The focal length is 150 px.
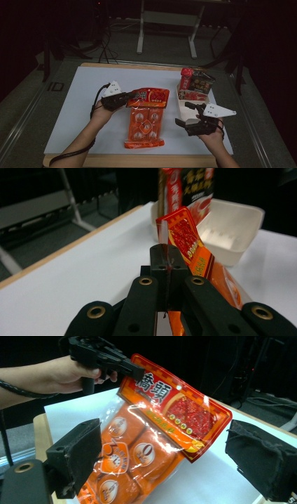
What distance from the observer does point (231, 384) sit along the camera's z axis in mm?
1546

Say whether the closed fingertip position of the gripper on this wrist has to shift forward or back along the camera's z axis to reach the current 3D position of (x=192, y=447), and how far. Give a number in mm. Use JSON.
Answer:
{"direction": "forward", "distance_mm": 106}

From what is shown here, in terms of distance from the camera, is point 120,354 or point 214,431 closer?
point 214,431

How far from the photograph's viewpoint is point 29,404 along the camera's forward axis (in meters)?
1.21

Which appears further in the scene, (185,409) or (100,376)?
(100,376)

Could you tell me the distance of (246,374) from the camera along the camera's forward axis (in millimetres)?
1594

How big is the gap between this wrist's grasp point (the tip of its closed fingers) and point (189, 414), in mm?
132

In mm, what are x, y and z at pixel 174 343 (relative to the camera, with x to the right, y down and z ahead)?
(266, -766, 1518)

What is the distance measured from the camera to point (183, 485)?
0.28m

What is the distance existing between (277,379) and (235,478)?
6.829 feet

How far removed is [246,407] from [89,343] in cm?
187.1

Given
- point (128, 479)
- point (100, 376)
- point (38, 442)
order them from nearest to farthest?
point (128, 479) < point (100, 376) < point (38, 442)

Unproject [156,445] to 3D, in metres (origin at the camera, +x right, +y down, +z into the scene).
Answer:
(0.013, 0.040, 0.235)

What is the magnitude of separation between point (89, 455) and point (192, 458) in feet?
0.55

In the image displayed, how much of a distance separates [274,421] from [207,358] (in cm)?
90.7

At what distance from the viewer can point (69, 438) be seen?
73 millimetres

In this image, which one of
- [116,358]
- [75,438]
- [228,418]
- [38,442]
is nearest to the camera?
[75,438]

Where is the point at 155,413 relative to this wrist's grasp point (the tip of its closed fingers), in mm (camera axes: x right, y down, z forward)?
(4, -17, 140)

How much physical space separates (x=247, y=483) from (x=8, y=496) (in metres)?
0.34

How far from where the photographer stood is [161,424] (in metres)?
0.24

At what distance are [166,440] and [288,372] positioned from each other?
215.5 centimetres

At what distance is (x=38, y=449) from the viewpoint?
382 mm

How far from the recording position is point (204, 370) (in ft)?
4.86

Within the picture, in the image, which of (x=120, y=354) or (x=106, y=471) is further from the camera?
(x=120, y=354)

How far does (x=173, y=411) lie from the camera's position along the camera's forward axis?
0.24 metres

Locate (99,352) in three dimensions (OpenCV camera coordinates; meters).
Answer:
(-0.081, -0.111, 0.251)

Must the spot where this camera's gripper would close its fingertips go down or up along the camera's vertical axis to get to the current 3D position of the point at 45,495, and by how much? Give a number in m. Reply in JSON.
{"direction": "down", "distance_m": 0.017}
